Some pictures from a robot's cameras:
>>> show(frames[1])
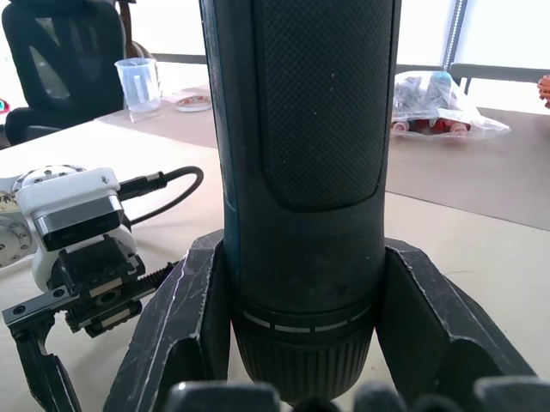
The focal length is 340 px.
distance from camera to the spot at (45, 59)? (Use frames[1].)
roughly 106.0cm
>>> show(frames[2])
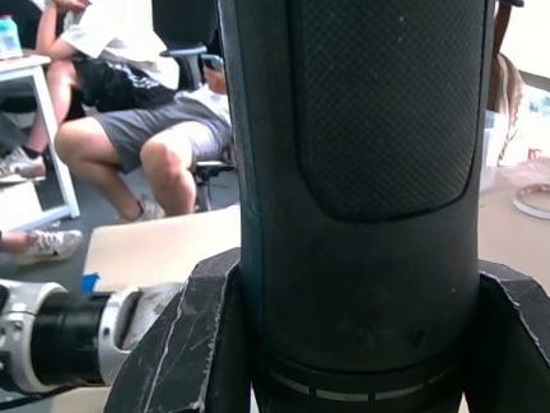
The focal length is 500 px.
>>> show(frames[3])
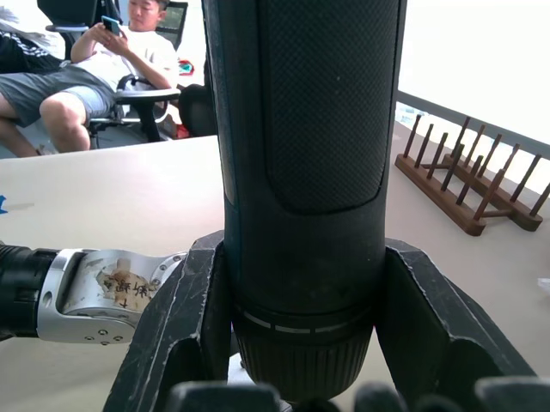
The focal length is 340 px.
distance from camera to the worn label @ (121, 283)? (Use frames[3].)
roughly 21.6cm
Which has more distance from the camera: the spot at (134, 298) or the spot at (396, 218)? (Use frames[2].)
the spot at (134, 298)
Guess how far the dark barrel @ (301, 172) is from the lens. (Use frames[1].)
roughly 6.3cm
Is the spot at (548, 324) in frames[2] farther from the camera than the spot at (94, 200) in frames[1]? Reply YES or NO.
NO
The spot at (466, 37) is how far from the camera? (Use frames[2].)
roughly 5.9cm
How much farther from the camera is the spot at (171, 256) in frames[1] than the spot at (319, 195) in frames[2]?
23.7cm
